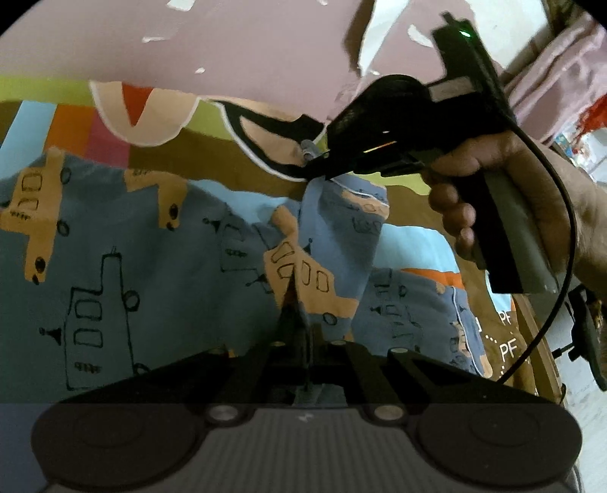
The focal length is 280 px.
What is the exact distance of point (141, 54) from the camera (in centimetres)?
21.4

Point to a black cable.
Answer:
(573,234)

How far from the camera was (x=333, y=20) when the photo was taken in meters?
0.26

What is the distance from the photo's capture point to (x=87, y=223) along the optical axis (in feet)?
0.43

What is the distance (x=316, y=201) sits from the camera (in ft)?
0.81

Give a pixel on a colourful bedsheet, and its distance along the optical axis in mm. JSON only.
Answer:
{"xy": [228, 159], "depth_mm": 235}

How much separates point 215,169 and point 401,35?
1.150 ft

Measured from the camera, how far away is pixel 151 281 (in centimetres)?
13.7

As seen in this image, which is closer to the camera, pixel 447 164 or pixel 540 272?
pixel 540 272

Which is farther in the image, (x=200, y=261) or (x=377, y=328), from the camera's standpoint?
(x=377, y=328)

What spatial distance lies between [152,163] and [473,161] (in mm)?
226

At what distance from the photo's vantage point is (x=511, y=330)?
0.34m

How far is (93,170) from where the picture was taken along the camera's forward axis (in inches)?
5.58

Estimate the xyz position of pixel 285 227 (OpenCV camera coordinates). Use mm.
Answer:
(-14, -24, 201)

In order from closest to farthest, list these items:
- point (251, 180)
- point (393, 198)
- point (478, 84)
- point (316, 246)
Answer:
point (478, 84) < point (316, 246) < point (251, 180) < point (393, 198)

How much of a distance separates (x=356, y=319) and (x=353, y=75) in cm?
35.7

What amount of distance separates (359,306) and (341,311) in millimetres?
31

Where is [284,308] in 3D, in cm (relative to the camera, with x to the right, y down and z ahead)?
(-1.2, 2.7, 16.0)

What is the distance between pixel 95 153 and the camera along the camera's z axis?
0.16m
